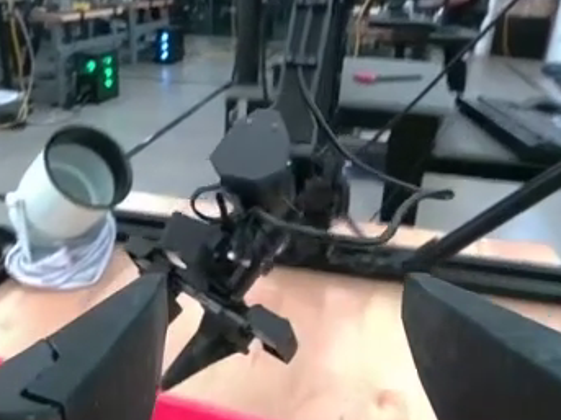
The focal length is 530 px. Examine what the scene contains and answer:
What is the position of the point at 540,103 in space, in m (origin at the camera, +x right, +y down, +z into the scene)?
(0.616, -0.254, 1.303)

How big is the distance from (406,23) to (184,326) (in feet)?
10.71

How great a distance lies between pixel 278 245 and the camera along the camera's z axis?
473 mm

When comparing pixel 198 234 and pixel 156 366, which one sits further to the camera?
pixel 198 234

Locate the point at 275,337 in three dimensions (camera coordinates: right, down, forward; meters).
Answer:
(-0.005, 0.099, 0.415)

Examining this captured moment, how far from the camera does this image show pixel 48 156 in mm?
571

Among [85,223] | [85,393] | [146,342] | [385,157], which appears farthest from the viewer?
[385,157]

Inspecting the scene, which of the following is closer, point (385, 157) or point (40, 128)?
point (385, 157)

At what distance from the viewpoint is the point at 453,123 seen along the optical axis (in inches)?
47.61

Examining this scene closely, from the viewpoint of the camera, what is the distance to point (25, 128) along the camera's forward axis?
159.86 inches

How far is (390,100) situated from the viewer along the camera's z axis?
1.06 meters

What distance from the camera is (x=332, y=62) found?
23.18 inches

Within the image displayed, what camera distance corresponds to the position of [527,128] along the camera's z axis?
106.5 cm

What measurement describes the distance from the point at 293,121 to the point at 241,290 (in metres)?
0.18

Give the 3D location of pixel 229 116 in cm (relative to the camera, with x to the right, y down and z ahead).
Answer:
(-11.8, -21.4, 120.6)

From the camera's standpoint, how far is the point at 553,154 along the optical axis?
966mm

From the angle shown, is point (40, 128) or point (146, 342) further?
point (40, 128)

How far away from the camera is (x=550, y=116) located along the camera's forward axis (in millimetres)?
1190

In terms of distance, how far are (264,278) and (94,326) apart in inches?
24.24

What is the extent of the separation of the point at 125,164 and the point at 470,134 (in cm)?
77.7

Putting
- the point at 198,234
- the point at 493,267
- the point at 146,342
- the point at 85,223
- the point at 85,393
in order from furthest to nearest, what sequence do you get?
the point at 493,267, the point at 85,223, the point at 198,234, the point at 146,342, the point at 85,393

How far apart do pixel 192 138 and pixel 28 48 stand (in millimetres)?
1761

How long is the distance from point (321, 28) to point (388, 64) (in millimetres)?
944
